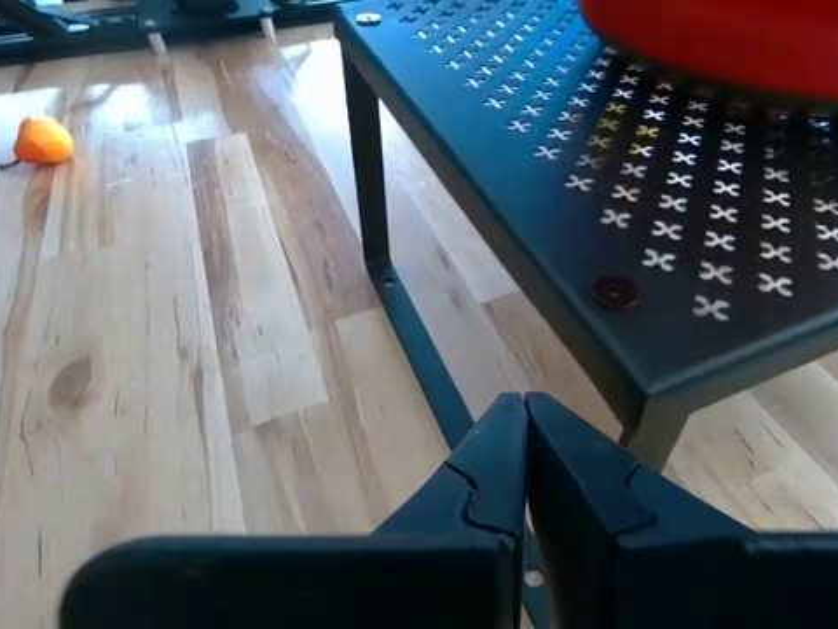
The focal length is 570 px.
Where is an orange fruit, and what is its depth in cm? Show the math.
Position in the image: (41, 137)
Endpoints: (34, 116), (37, 164)
Size in pixels = sqrt((37 - 34)^2 + (164 - 116)^2) = 48 px
Actual size ≈ 3.2 cm
Distance = focal length * actual size / size in pixels = 570 * 3.2 / 48 = 38.0 cm
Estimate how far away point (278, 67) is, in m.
0.526
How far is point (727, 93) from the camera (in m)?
0.161
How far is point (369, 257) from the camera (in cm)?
31.7
